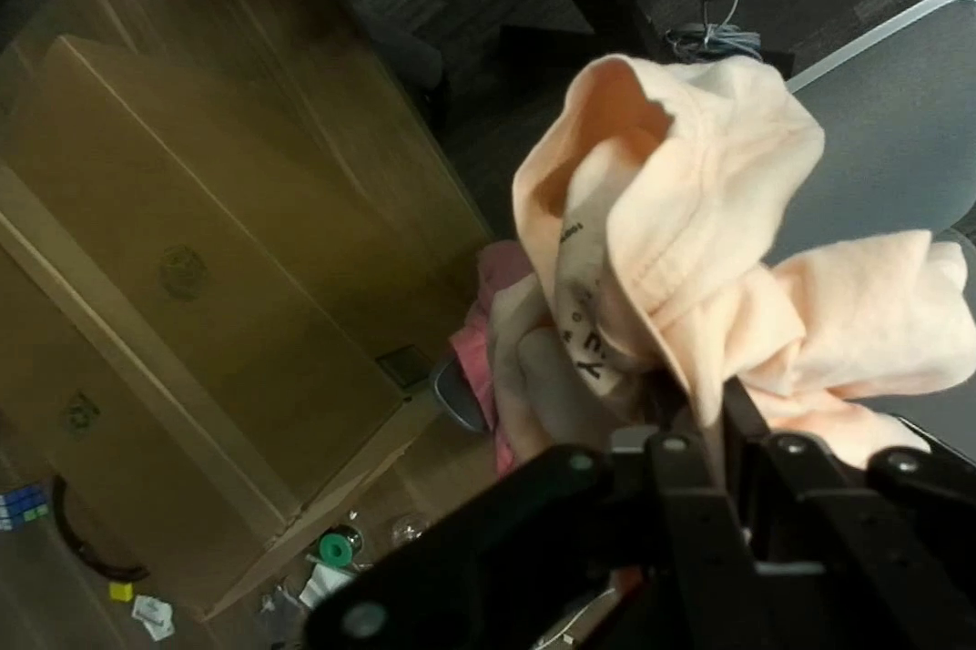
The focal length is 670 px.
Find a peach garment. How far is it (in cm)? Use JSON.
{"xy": [663, 173], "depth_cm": 16.0}
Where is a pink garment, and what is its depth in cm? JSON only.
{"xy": [504, 266], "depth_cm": 47.7}
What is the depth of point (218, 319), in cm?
61.0
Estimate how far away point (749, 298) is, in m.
0.161
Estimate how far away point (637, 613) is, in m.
0.088
